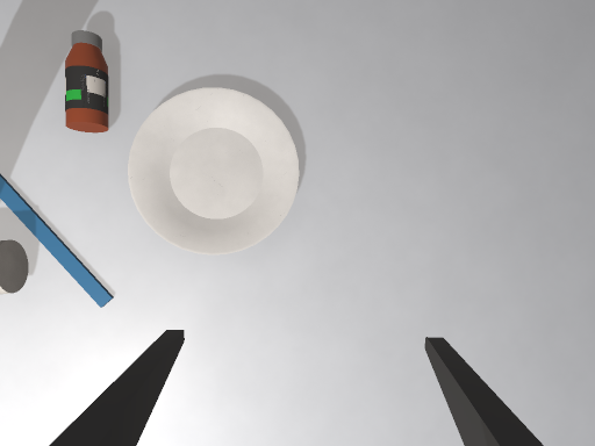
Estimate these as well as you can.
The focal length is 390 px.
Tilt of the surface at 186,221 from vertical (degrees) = 66 degrees
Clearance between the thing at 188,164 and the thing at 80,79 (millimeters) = 32 millimetres
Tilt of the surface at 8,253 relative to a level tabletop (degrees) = 90 degrees
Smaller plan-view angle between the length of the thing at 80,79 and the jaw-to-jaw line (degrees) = 87 degrees
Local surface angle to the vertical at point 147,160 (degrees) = 63 degrees
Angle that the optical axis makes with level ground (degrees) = 85 degrees
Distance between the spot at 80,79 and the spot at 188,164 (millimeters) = 139 millimetres
